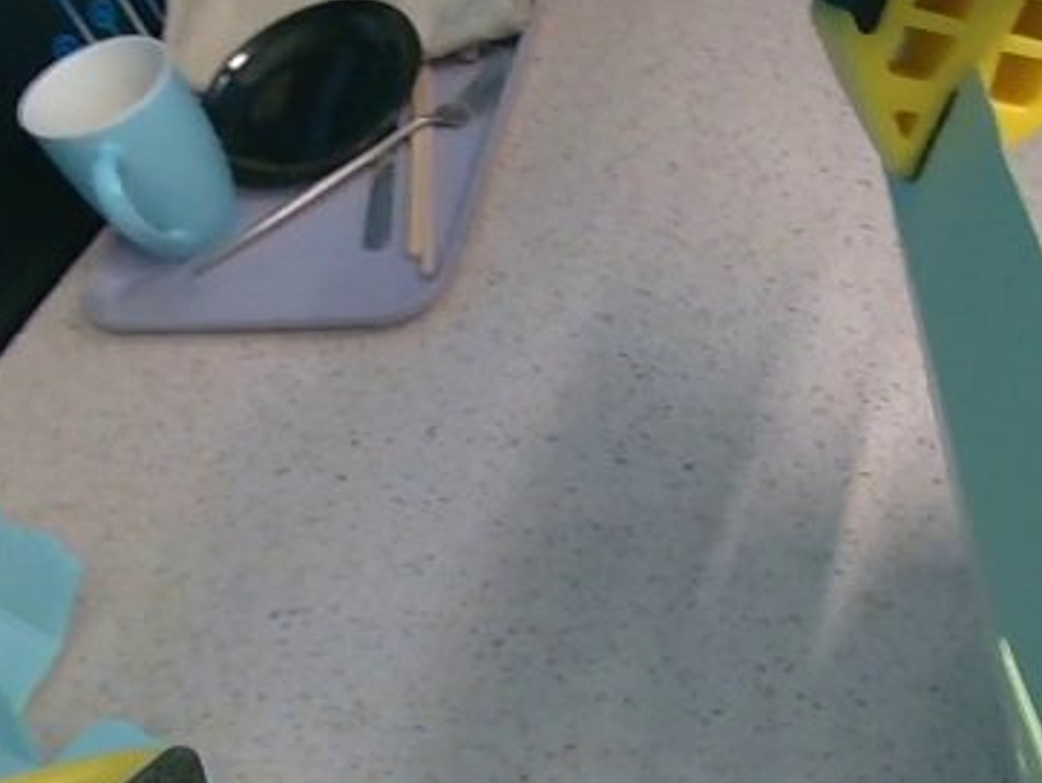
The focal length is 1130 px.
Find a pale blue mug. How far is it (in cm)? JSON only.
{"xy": [116, 116], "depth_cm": 60.8}
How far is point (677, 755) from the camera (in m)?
0.416
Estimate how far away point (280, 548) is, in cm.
51.0
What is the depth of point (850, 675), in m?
0.422
